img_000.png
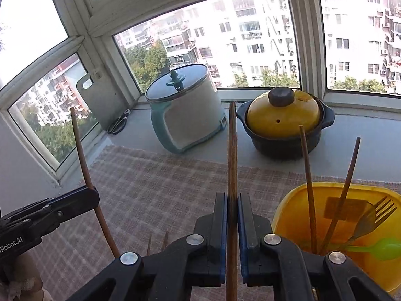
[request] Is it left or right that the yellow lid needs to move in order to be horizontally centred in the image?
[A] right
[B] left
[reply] [B]
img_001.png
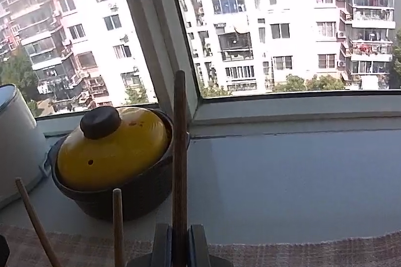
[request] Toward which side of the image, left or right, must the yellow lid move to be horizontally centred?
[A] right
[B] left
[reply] [A]
